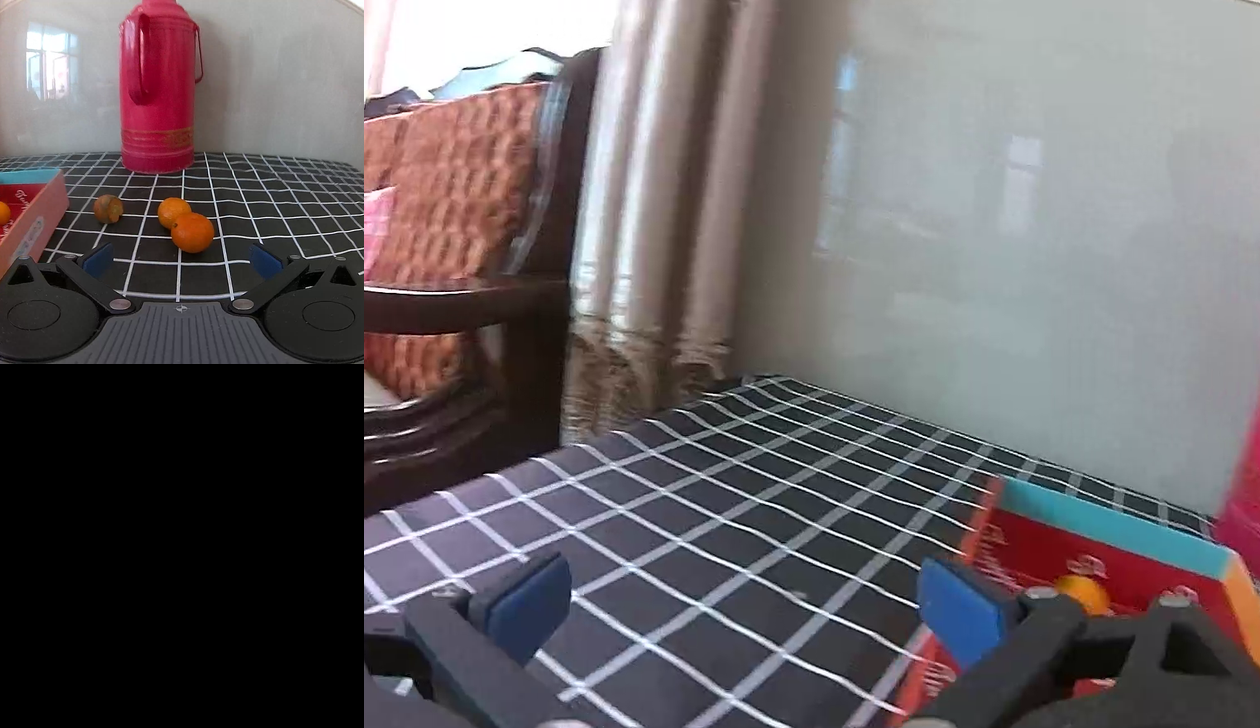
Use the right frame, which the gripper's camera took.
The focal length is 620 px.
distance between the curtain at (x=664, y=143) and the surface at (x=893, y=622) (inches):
19.8
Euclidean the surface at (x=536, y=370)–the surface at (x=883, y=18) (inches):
22.8
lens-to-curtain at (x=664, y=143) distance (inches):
23.2
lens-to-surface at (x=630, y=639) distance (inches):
9.2
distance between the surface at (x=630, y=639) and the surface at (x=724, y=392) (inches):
14.3
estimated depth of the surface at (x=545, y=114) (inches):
27.0
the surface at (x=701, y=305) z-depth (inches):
25.8
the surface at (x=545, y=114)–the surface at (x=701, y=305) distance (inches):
13.2
